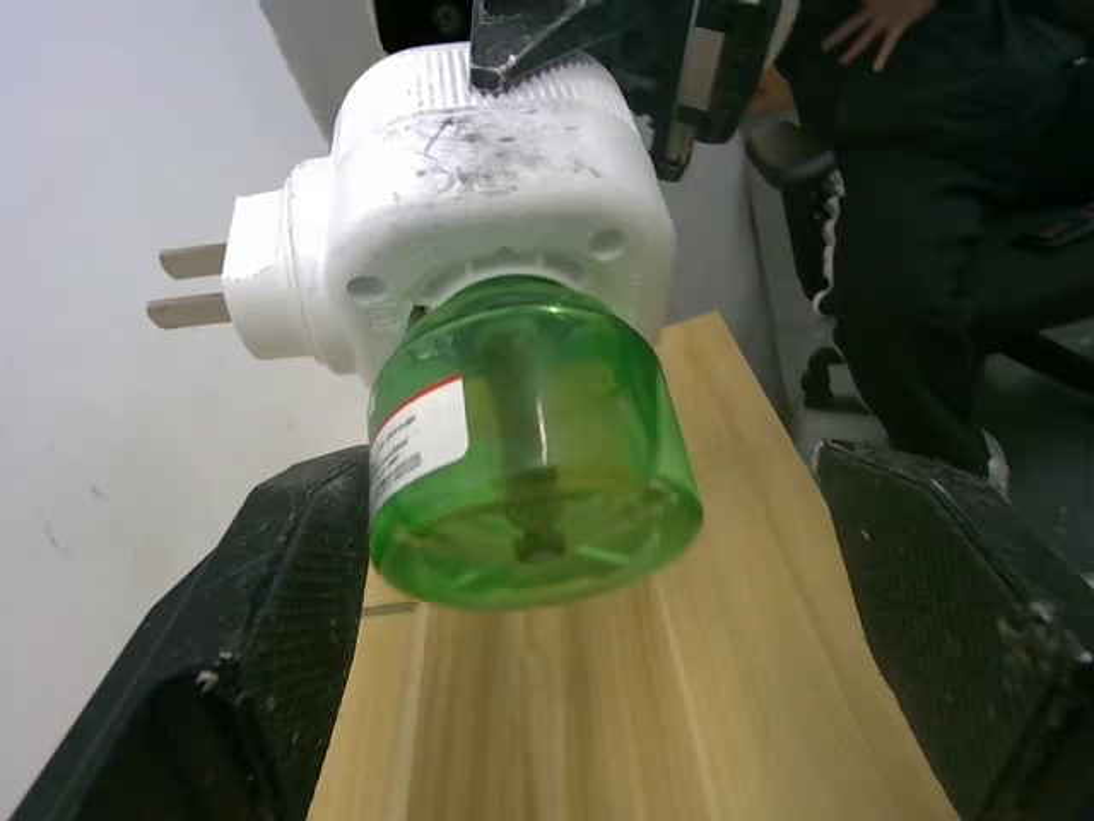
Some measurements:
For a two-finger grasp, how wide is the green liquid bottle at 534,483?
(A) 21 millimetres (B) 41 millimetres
(B) 41 millimetres
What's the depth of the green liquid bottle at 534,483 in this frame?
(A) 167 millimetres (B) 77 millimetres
(B) 77 millimetres
